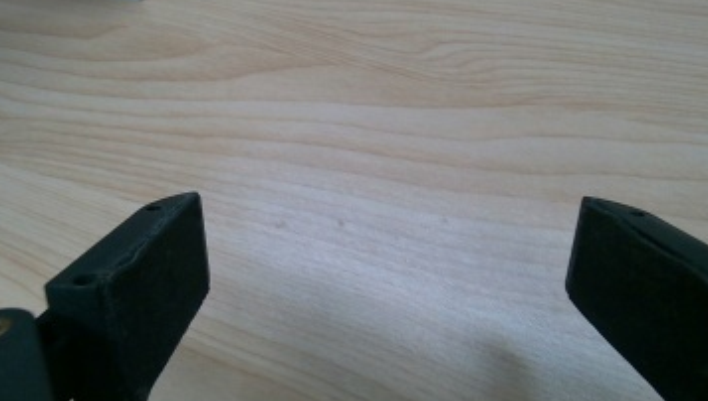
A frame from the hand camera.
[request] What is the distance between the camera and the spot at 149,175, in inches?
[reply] approximately 6 in
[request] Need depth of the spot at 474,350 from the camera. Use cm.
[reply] approximately 12 cm
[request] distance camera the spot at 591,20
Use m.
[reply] approximately 0.19 m
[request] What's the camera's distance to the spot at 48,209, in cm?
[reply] approximately 15 cm
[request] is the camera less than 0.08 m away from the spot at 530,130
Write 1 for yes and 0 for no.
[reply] 0
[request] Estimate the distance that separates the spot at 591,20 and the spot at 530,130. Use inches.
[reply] approximately 3 in
